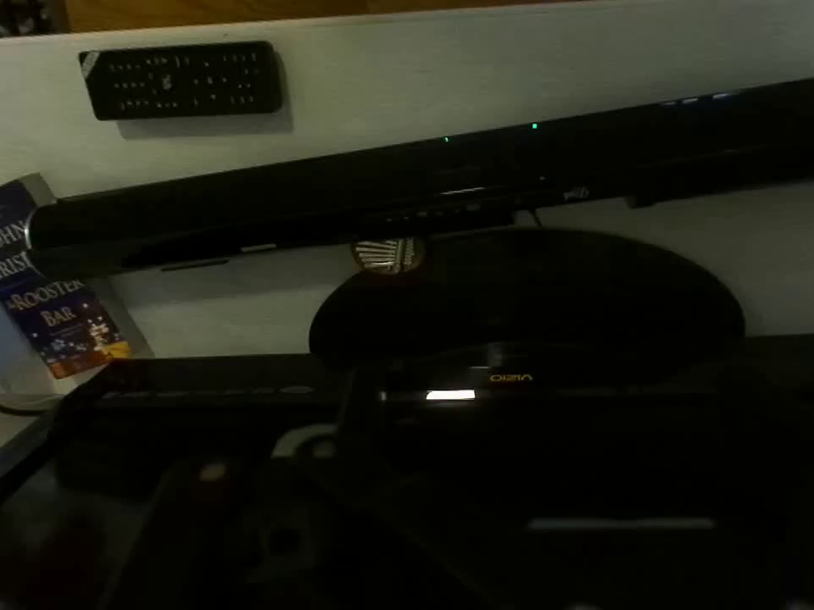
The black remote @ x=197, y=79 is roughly 5 centimeters across.
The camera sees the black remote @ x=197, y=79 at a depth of 51 centimeters.
